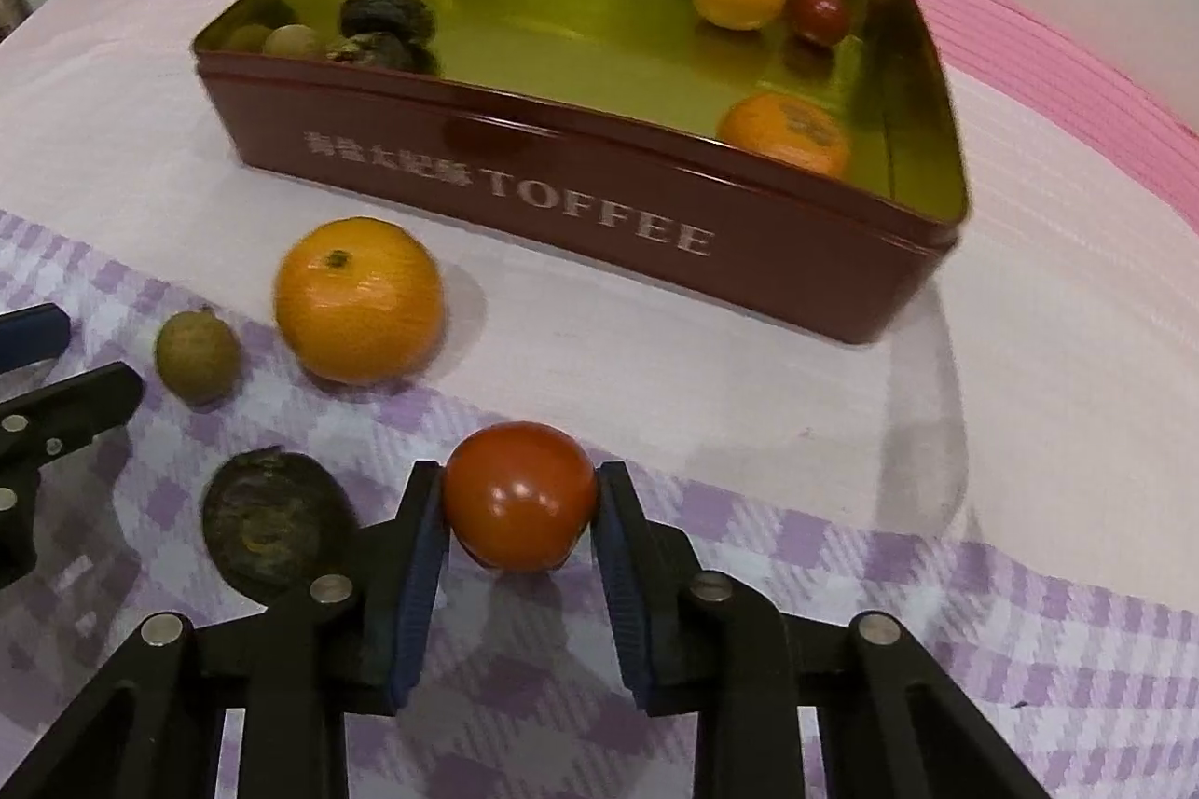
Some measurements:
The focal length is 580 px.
> Looking from the camera, on which side of the small green-brown fruit @ (x=197, y=354) would you fail to find the red tomato @ (x=518, y=496), right or left?
[a] left [b] right
[a]
> If the items were listed from top to bottom as they appear in the image, would the dark wrinkled fruit @ (x=273, y=518) come before the small green-brown fruit @ (x=197, y=354)?
[a] yes [b] no
[b]
> If the image were flipped left-to-right, on which side of the red tomato @ (x=518, y=496) would the small green-brown fruit @ (x=197, y=354) be, right or left?
[a] right [b] left
[a]
> Of two statements, 'the dark red toffee tin @ (x=800, y=258) is left of the centre' and 'the dark red toffee tin @ (x=800, y=258) is right of the centre', which is true, the second or the first?
[a] the second [b] the first
[a]
